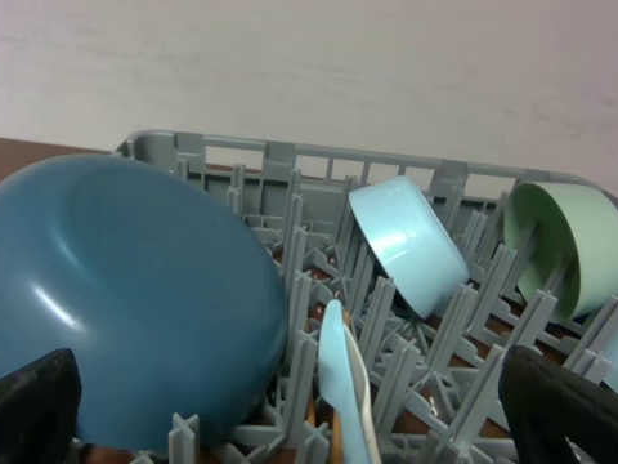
the light-blue bowl at (407, 245) lateral offset from jaws:
3.2 inches right
closer_to_gripper the dark-blue dish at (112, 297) vs the pale-green bowl at (569, 245):
the dark-blue dish
the white spoon fingertip range:
6.6 inches
